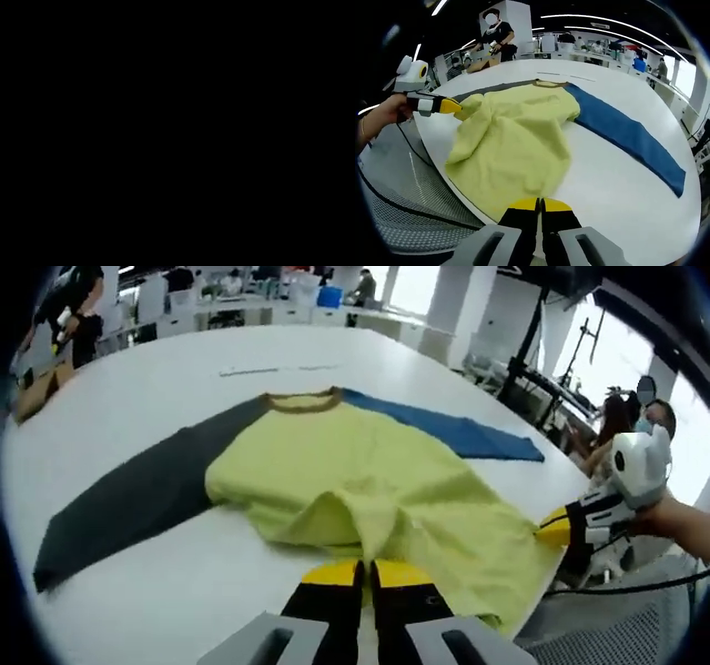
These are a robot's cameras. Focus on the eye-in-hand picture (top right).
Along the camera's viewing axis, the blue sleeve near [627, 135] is 7.2 inches out.
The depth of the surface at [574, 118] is 9.0 inches.
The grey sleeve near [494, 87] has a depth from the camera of 16.9 inches.
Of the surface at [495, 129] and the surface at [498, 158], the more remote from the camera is the surface at [495, 129].
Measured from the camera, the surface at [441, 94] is 24.5 inches away.
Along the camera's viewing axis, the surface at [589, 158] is 6.4 inches out.
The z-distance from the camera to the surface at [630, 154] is 6.2 inches.
